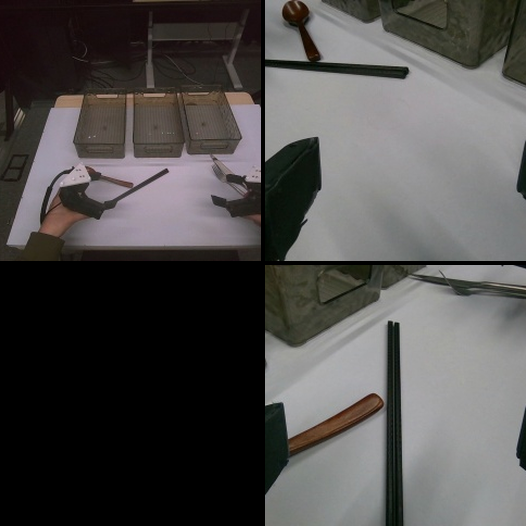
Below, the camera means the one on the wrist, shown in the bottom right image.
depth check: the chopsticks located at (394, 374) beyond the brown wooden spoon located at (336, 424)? yes
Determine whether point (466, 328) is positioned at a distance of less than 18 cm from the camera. no
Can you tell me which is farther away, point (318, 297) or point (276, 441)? point (318, 297)
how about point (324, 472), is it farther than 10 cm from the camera yes
